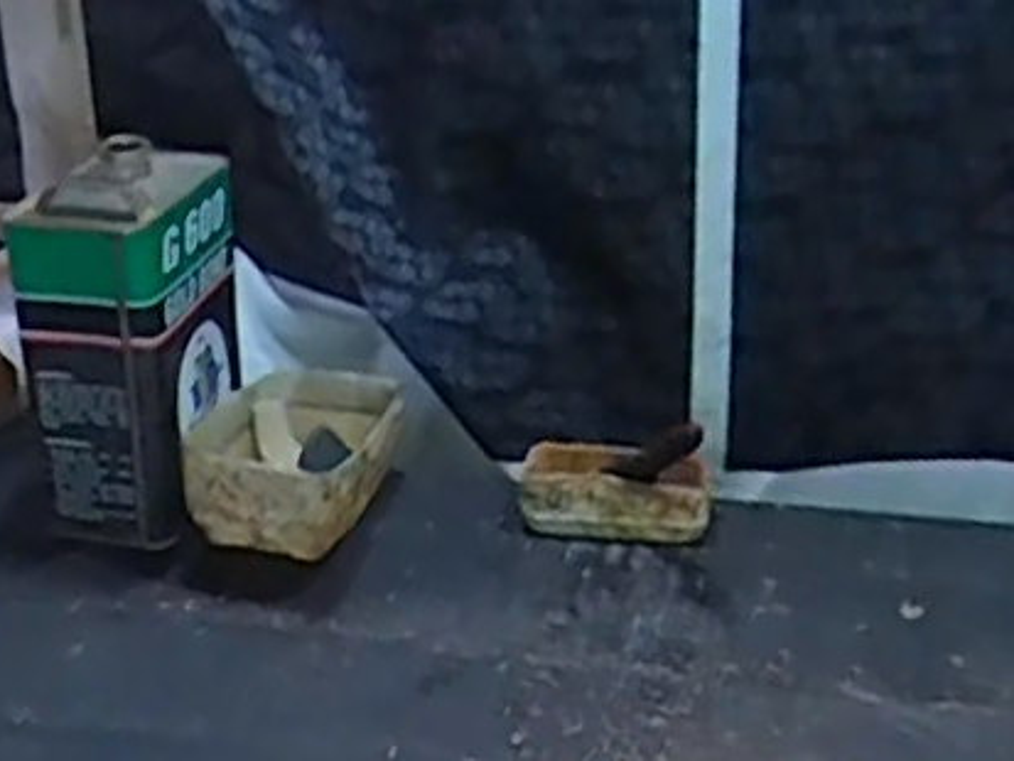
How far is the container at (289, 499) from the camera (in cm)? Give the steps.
Opposite edges: (181, 458), (393, 458)
Physical span ≈ 15.5 cm
Span in the image = 393 - 181 = 212 px
Focal length ≈ 1440 px
Distance from the camera = focal length * physical span / span in the image = 1440 * 15.5 / 212 = 105.3 cm
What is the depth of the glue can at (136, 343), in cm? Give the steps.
Opposite edges: (115, 134), (134, 549)
Physical span ≈ 30.1 cm
Span in the image = sqrt((134 - 115)^2 + (549 - 134)^2) = 415 px
Distance from the camera = focal length * physical span / span in the image = 1440 * 30.1 / 415 = 104.4 cm
